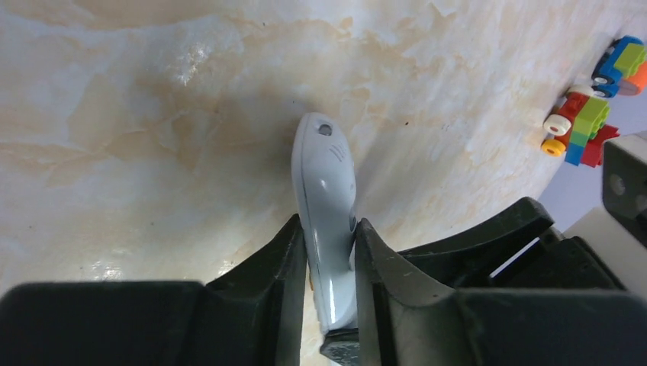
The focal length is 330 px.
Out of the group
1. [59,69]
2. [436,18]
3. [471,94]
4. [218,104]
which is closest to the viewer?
[59,69]

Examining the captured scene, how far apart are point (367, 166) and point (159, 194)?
0.12 metres

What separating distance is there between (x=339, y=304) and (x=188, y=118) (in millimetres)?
100

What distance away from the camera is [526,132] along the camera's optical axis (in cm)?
38.3

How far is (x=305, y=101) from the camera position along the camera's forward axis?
14.1 centimetres

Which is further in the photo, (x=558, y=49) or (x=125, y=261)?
(x=558, y=49)

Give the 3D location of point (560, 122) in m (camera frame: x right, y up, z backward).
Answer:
(0.284, 0.074, -0.400)

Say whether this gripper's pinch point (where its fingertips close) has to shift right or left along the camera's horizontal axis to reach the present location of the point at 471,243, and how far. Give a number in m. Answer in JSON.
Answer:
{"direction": "right", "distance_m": 0.080}

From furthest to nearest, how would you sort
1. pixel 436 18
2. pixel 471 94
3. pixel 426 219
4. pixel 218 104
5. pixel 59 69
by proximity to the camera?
pixel 426 219 > pixel 471 94 > pixel 436 18 > pixel 218 104 > pixel 59 69

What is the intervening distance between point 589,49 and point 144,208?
0.50 metres

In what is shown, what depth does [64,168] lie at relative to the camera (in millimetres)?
94

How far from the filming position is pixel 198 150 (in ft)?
0.39

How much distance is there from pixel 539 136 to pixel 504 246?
0.33 meters

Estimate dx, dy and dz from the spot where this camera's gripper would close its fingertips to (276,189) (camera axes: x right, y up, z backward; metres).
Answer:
(-0.025, 0.016, -0.007)

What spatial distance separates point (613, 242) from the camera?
0.15m

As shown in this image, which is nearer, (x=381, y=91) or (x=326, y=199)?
(x=326, y=199)

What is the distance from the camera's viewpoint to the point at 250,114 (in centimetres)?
12.7

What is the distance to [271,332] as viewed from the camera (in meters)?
0.06

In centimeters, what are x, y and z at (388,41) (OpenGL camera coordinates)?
(2.9, 6.8, -15.7)

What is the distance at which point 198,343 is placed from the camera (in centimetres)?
3.8

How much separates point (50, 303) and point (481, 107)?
0.28 meters

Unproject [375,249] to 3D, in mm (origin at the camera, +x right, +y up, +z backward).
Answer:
(15, -21, -103)

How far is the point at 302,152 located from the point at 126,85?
0.188ft

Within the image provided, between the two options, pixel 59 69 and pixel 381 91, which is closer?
pixel 59 69

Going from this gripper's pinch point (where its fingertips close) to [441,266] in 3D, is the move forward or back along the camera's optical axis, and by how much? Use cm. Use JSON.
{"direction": "forward", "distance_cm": 4.0}

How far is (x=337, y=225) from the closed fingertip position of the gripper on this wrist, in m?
0.02

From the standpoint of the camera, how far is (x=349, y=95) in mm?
157
